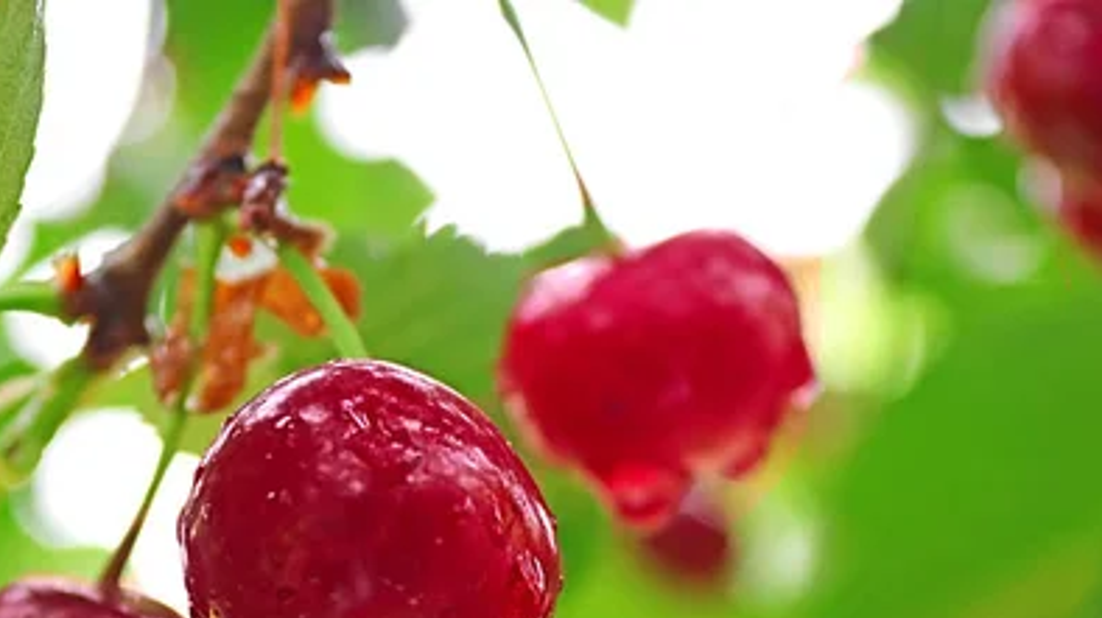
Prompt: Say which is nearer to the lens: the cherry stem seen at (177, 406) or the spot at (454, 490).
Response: the spot at (454, 490)

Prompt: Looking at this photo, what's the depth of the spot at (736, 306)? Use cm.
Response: 20.6 cm

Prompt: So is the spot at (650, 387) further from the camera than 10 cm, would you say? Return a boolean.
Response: true

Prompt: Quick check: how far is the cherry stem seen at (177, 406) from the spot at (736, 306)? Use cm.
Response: 4.4 cm

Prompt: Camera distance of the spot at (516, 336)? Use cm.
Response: 20.9 cm

